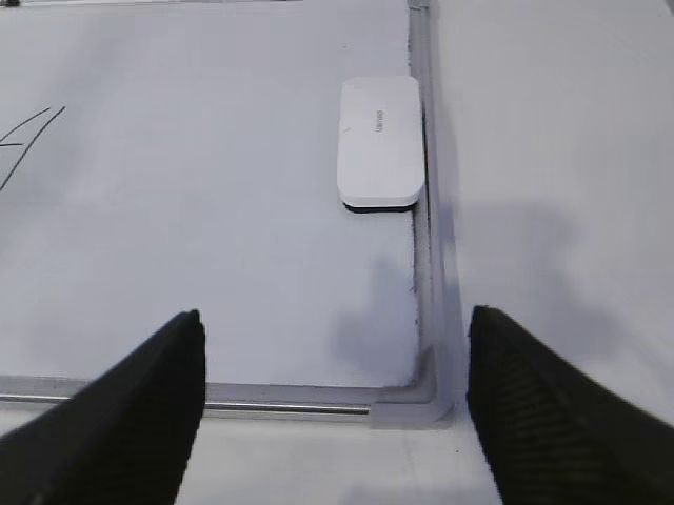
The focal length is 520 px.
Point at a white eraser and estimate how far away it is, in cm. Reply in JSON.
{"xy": [380, 157], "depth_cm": 36.5}
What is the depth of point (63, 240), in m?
0.382
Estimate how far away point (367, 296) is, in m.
0.337
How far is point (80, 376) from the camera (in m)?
0.319
